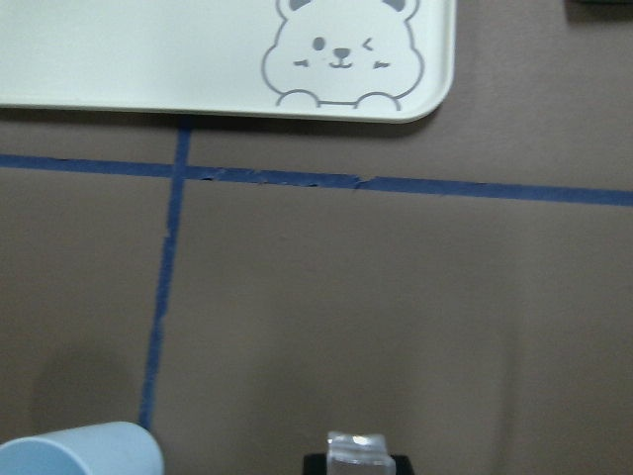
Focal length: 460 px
How much farther than the spot at pixel (253, 304) is the spot at pixel (91, 56) from the camera?
My estimate is 47 millimetres.
So how far away from us is the spot at pixel (262, 218) in this picture?
It's roughly 313 millimetres from the lens.
Depth of the spot at pixel (6, 142) from the viewer?
It's 350 millimetres away.
distance the spot at pixel (404, 87) and the spot at pixel (253, 304)
Best guess: 179 millimetres.
